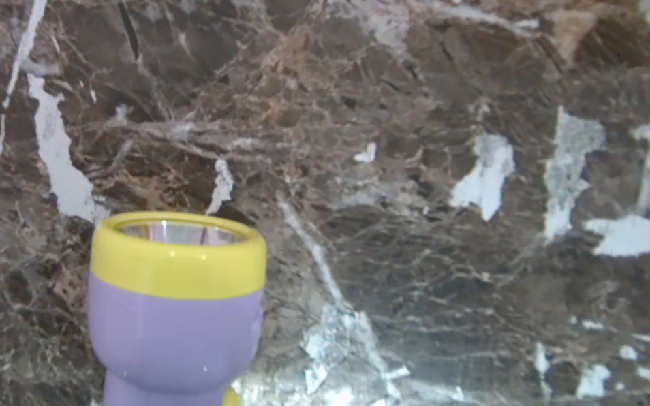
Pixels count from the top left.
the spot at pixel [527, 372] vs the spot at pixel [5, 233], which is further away the spot at pixel [527, 372]
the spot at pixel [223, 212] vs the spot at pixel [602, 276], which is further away the spot at pixel [602, 276]
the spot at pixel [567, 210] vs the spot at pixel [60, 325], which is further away the spot at pixel [567, 210]
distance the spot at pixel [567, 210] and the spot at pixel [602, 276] 0.8 in
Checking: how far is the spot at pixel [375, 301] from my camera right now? 6.1 in
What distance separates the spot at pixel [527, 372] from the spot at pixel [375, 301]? 2.0 in
